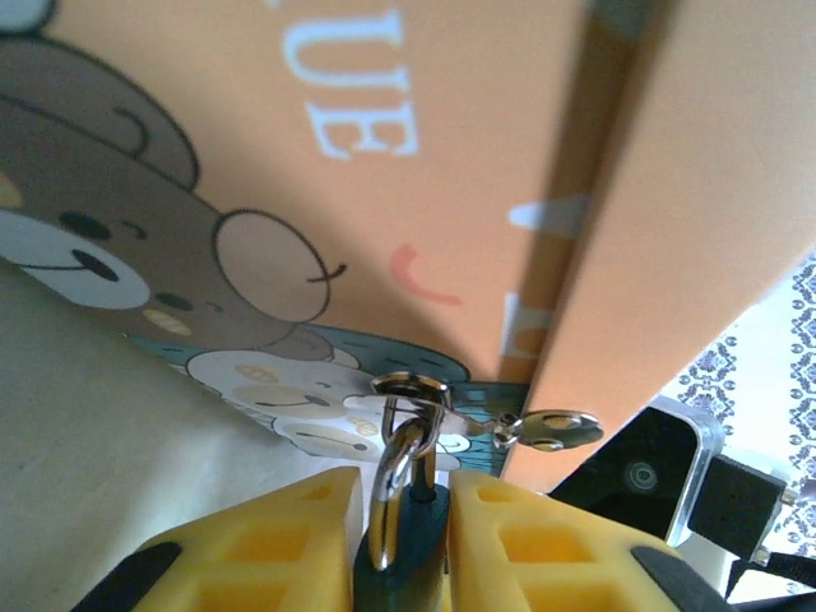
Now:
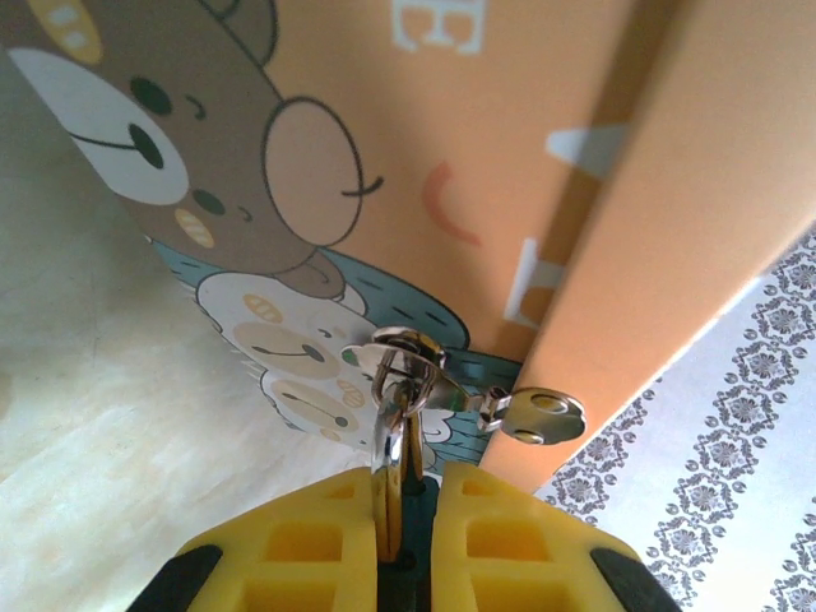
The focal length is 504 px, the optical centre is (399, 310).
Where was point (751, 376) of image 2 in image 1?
[700, 373]
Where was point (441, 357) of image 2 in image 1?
moved
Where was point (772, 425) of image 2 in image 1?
[732, 411]
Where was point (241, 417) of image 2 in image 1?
hidden
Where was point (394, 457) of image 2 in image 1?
moved
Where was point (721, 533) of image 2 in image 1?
hidden
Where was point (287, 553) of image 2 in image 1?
on the gripper
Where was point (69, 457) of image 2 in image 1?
out of view
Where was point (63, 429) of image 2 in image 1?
out of view
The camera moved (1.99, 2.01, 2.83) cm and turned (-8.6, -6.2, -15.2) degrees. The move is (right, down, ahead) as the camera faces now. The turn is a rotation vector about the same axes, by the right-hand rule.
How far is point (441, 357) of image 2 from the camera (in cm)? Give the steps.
Same point in image 1: it moved, so can't triangulate
Depth by eye ≈ 7.3 cm
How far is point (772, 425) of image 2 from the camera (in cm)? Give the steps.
Same point in image 1: (732, 411)
Lens distortion: small
With the camera's turn undone = (732, 411) rotated by (8.6, 6.2, 15.2) degrees = (772, 434)
Parallax in y = 434 − 425 = 9 px, too small to triangulate
Depth by eye ≈ 60.3 cm
